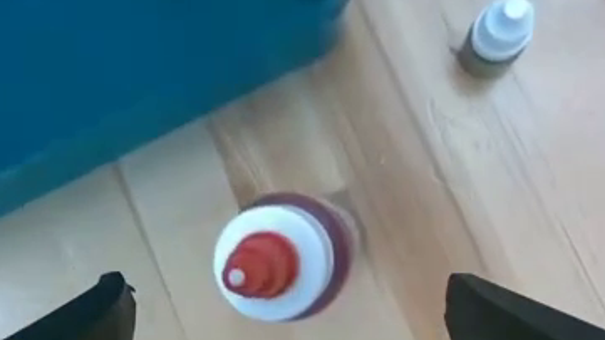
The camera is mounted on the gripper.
(1) Would denying that the red cap near (262, 262) is to the left of the tiny bottle near (500, 32) be a mistake?
Solution: yes
(2) If a finger tracing straight across the picture must touch the tiny bottle near (500, 32) before the red cap near (262, 262), does it start from the right or left?
Solution: right
(3) If the picture were mirrored top-to-bottom, would the red cap near (262, 262) then sit nearer the top edge than the tiny bottle near (500, 32)?
Solution: yes
